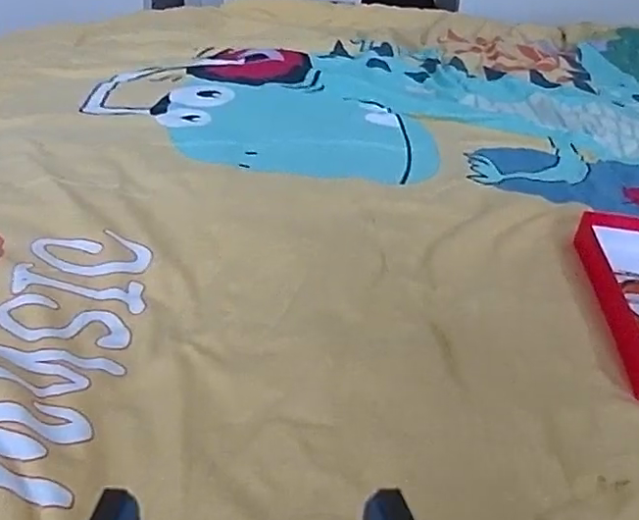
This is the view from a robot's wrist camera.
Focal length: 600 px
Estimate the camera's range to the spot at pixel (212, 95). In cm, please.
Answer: 81.6 cm
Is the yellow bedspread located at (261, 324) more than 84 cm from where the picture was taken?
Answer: Nope
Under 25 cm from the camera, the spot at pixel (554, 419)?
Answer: Nope
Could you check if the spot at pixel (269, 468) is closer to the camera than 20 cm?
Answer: Nope
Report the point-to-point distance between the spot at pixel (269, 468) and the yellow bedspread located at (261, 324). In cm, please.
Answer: 13.3 cm
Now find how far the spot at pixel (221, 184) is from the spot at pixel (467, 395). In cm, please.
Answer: 33.3 cm
